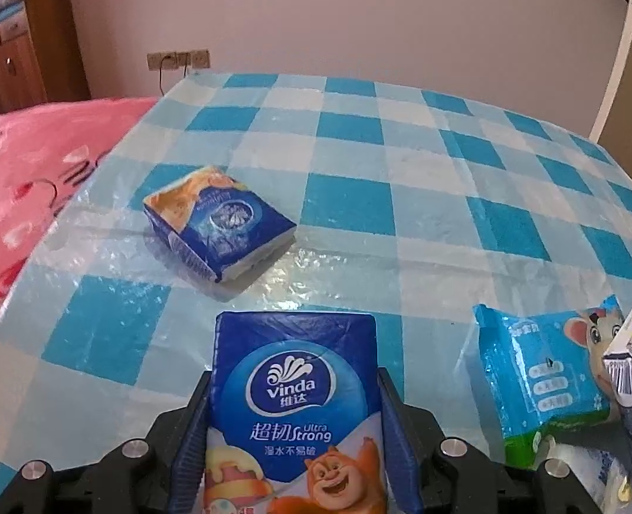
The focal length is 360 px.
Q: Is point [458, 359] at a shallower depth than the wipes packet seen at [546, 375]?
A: no
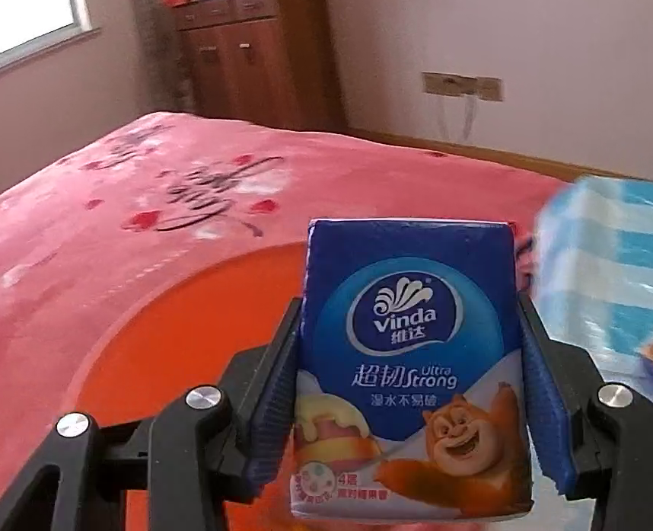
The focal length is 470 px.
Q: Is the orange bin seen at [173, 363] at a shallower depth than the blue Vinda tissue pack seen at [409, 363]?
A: no
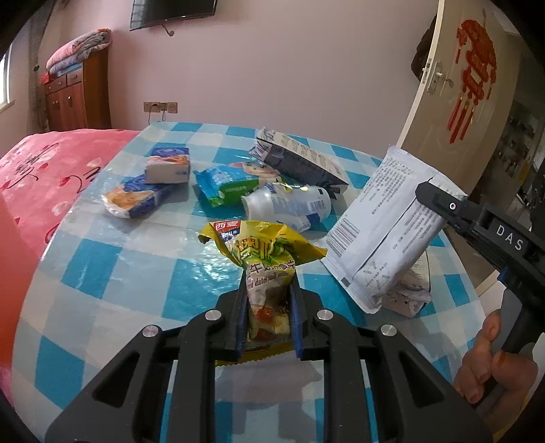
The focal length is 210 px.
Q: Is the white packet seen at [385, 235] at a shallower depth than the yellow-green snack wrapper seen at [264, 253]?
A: no
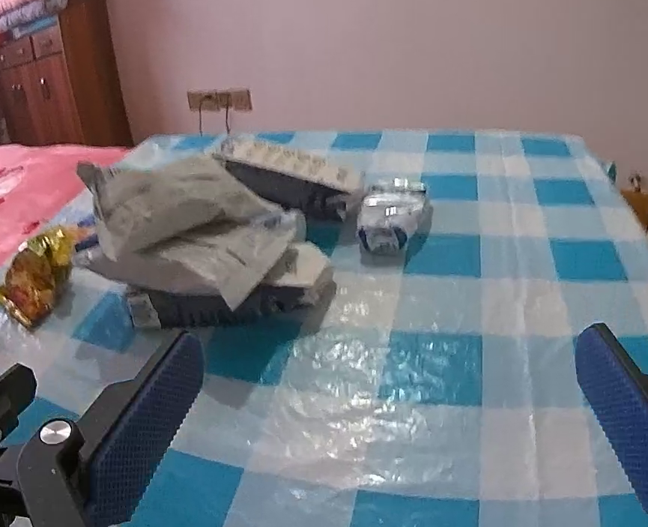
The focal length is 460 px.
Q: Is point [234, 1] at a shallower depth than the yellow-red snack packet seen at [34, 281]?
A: no
